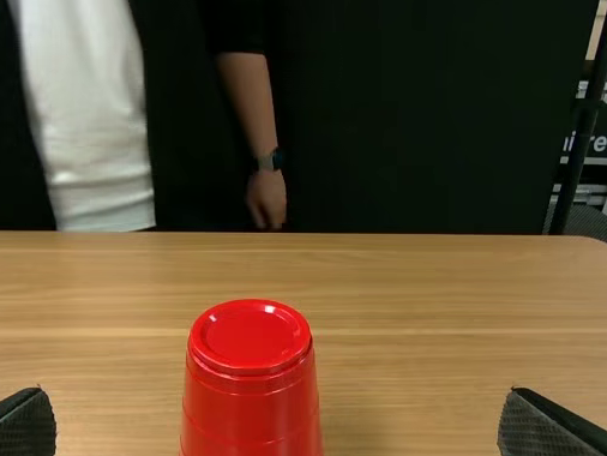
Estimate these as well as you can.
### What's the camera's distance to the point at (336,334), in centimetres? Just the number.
42.5

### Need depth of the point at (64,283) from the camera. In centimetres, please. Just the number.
48.8

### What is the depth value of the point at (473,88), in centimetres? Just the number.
95.1

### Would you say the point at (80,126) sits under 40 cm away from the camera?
no

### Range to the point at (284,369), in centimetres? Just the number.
21.4

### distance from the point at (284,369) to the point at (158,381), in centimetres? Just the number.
18.5

